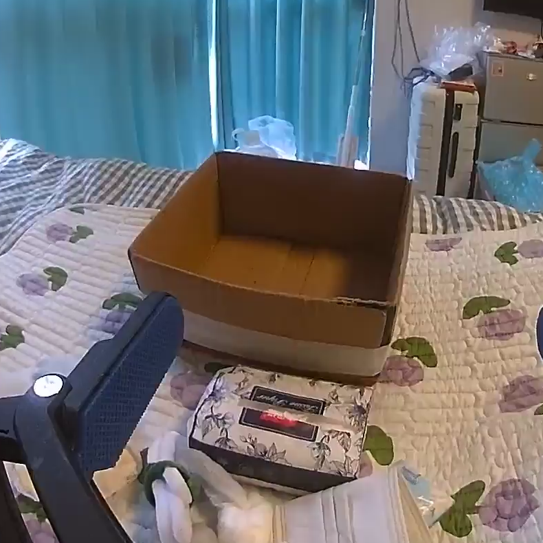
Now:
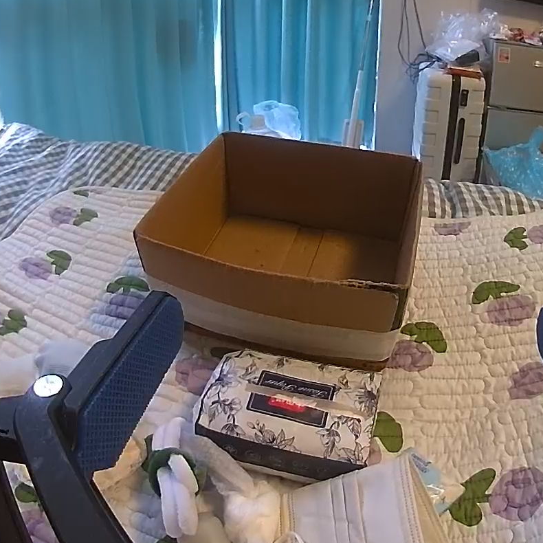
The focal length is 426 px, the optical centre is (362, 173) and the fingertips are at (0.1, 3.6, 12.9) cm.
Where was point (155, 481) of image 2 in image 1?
[150, 492]
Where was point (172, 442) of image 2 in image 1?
[167, 456]
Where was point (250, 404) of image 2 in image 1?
[242, 418]
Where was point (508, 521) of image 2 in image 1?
[498, 532]
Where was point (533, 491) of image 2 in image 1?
[522, 502]
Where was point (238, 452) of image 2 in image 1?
[231, 465]
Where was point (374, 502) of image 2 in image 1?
[363, 513]
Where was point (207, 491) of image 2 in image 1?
[201, 502]
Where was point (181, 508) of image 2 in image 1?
[176, 518]
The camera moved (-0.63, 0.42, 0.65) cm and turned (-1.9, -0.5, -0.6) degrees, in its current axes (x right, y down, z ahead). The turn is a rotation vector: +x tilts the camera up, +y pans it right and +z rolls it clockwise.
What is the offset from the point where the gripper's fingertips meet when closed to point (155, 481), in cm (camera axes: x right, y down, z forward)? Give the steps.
Same point in image 1: (150, 492)
Lens distortion: too large to triangulate
Estimated depth ≈ 18.3 cm
Right of the camera ≈ -12.5 cm
Down from the camera ≈ 18.6 cm
From the fingertips = (right, down, depth) − fingertips = (-12.5, 18.6, 18.3) − (0.1, 3.6, 12.9) = (-12.6, 15.0, 5.4) cm
Between the fingers? no
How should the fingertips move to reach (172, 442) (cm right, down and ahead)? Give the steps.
Same point in image 1: (167, 456)
Lens distortion: too large to triangulate
Estimated depth ≈ 21.1 cm
Right of the camera ≈ -12.2 cm
Down from the camera ≈ 17.2 cm
From the fingertips = (right, down, depth) − fingertips = (-12.2, 17.2, 21.1) − (0.1, 3.6, 12.9) = (-12.3, 13.6, 8.2) cm
Between the fingers? no
